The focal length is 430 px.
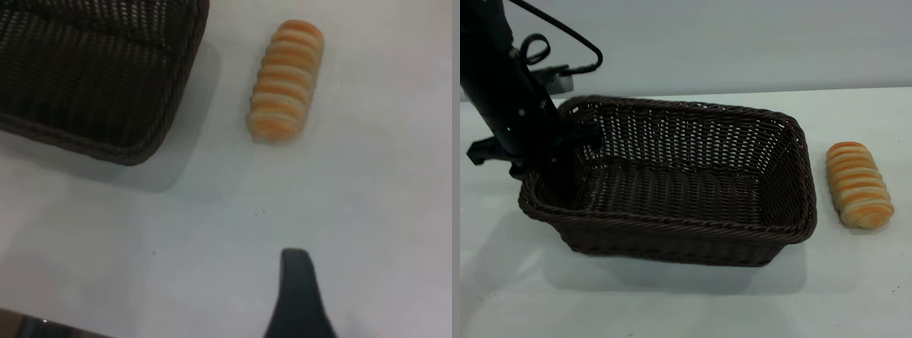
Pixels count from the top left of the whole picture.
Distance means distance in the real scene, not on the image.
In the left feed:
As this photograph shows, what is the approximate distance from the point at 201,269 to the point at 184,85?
0.597ft

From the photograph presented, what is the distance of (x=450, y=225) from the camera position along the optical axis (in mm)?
428

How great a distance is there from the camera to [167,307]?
0.418 m

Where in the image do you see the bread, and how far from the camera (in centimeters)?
[286,81], 45.1 centimeters

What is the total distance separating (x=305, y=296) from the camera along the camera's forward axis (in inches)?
3.82

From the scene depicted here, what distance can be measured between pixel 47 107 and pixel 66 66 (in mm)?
54

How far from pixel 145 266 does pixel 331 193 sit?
205 mm

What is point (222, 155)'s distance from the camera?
46.9 cm

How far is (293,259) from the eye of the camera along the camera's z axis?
116 millimetres

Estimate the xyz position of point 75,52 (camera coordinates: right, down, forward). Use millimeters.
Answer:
(-168, -139, 499)

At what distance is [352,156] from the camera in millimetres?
459

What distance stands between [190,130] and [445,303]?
0.306m

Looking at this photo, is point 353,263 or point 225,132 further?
point 225,132

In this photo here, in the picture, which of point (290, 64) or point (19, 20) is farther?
point (19, 20)

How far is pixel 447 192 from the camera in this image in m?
0.439

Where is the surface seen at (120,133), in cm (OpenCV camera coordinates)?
(-11.0, -4.2, 46.4)

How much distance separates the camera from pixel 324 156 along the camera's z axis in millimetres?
461
